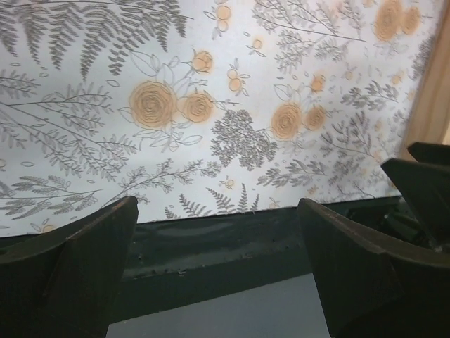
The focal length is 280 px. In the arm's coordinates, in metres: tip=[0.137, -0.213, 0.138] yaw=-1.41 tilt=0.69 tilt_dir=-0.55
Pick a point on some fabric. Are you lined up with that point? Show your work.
Fabric: at (205, 107)
Spot straight below the gripper: (154, 148)
Gap right in the image ≈ 0.050 m
Gap up in the image ≈ 0.033 m
Image right, in the arm's axes = (cos(yaw), sin(yaw)) = (cos(-1.41), sin(-1.41)) = (0.160, -0.987)
Image up, in the arm's axes = (-sin(yaw), cos(yaw)) = (0.987, 0.160)
Move = gap right * image right + gap up * image up = 0.050 * (0.160, -0.987) + 0.033 * (0.987, 0.160) = (0.041, -0.044) m
New position = tip + move = (0.137, -0.213) + (0.041, -0.044) = (0.178, -0.257) m
Length of the move = sqrt(0.041^2 + (-0.044)^2) = 0.060 m
Lined up (within 0.02 m)? 0.060 >= 0.02, so no
